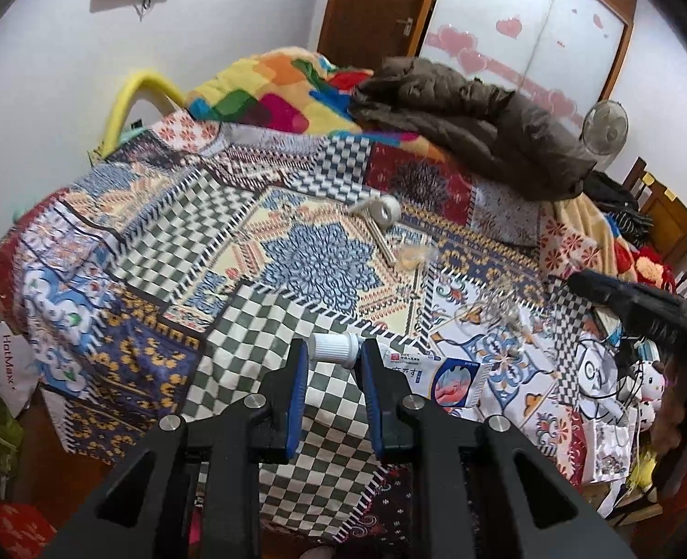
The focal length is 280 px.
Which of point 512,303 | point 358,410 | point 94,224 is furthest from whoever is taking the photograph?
point 512,303

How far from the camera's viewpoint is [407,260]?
0.329 metres

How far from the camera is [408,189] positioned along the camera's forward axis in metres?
0.497

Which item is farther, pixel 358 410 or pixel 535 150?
pixel 535 150

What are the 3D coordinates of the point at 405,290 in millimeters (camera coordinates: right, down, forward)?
(69, 12, 310)

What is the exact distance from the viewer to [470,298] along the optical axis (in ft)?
1.059

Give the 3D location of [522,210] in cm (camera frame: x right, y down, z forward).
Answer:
(35.0, -13.2, 46.1)

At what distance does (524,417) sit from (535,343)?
0.355 feet

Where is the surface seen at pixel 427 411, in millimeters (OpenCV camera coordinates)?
(24, 38, 73)

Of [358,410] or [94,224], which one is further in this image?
[94,224]

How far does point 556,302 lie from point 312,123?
0.620 metres

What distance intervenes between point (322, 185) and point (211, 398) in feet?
1.075

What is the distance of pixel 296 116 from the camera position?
21.69 inches

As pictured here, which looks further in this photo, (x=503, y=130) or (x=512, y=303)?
(x=503, y=130)

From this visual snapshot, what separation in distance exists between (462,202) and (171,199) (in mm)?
473

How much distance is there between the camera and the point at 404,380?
9.2 centimetres

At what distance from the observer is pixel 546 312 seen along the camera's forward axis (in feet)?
1.109

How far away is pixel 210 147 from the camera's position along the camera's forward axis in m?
0.527

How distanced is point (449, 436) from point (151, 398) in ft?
0.833

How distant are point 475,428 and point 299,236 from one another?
0.974 feet

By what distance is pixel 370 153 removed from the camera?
481 mm

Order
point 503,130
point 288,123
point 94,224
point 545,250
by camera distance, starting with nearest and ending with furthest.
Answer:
1. point 94,224
2. point 503,130
3. point 545,250
4. point 288,123

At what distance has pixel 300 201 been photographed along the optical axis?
37.8 cm
